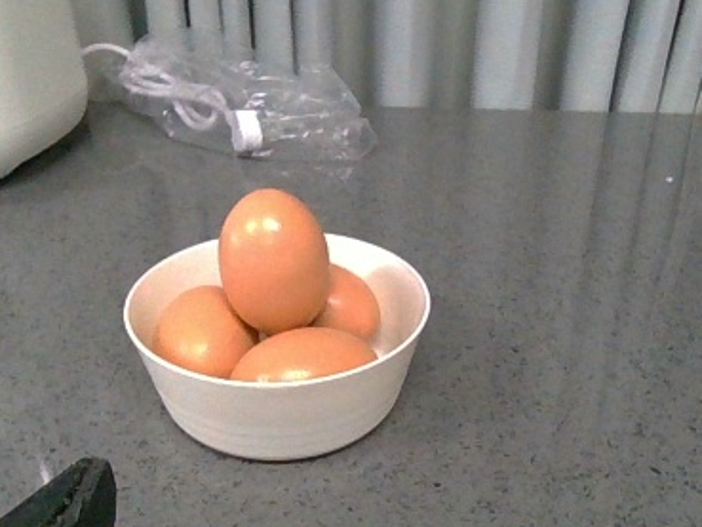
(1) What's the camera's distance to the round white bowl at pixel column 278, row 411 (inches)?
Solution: 10.1 in
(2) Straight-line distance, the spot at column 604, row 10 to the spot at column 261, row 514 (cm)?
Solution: 58.0 cm
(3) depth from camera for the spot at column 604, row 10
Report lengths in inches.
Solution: 26.7 in
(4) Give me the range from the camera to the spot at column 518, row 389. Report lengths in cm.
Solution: 32.4 cm
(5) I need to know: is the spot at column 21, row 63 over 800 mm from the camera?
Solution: no
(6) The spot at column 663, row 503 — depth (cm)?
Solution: 26.4 cm
